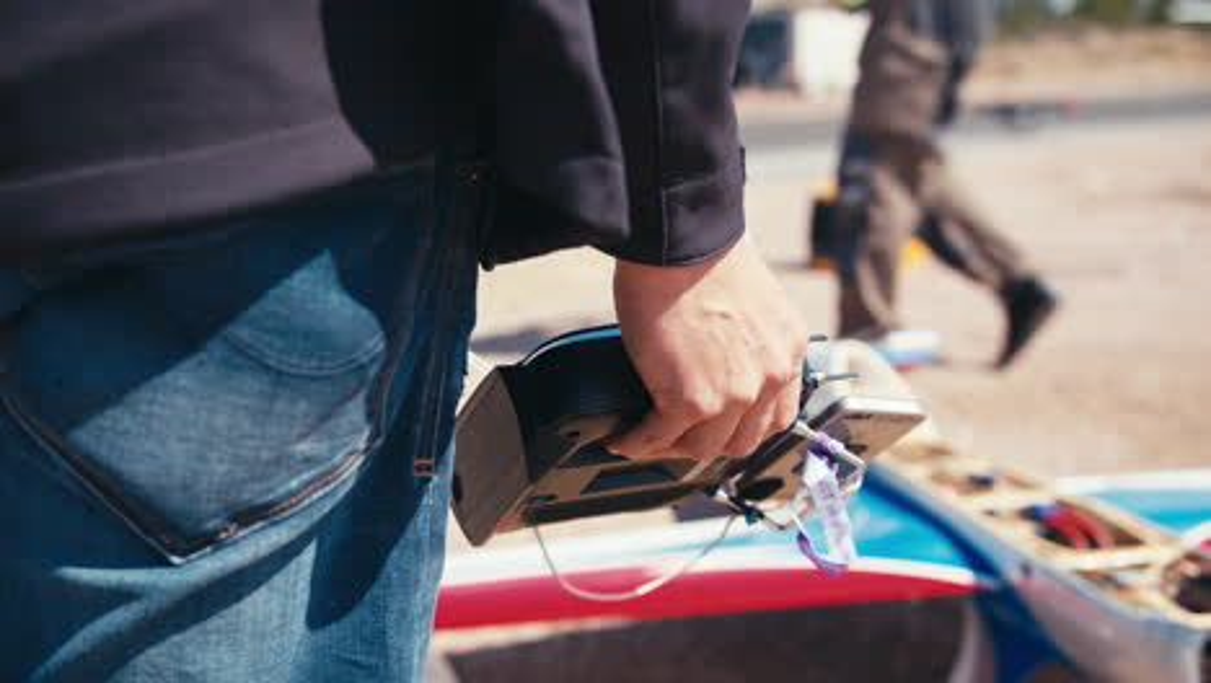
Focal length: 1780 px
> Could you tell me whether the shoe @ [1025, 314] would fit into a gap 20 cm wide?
yes
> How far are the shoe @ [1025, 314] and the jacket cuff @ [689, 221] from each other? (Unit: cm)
Roughly 351 cm in a straight line.
